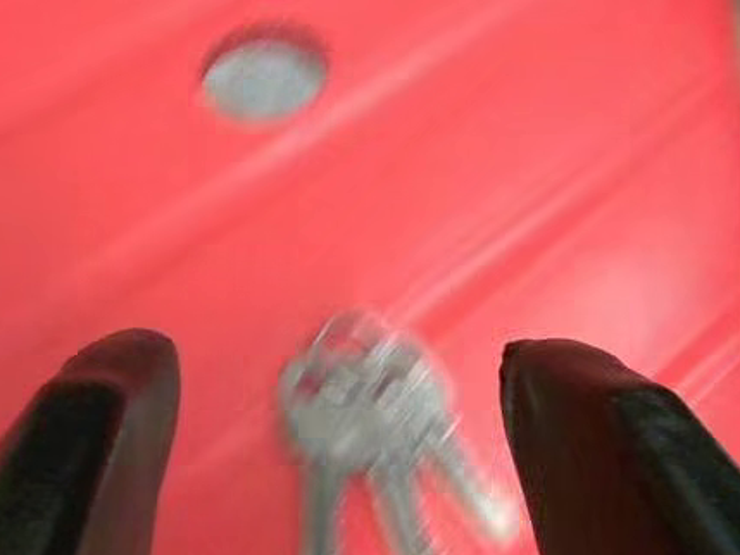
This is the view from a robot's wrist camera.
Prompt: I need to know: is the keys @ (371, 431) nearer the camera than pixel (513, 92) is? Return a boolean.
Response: True

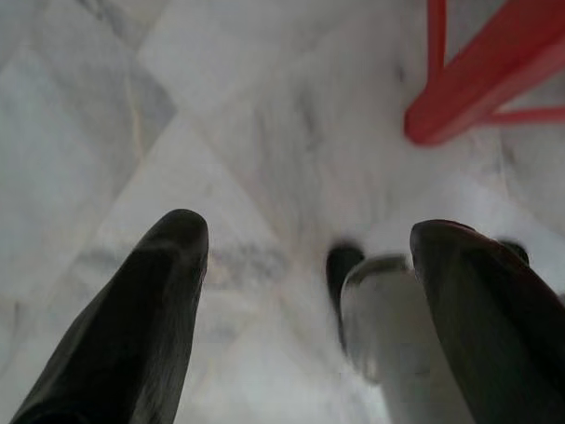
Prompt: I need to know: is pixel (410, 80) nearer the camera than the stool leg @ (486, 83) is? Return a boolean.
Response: False

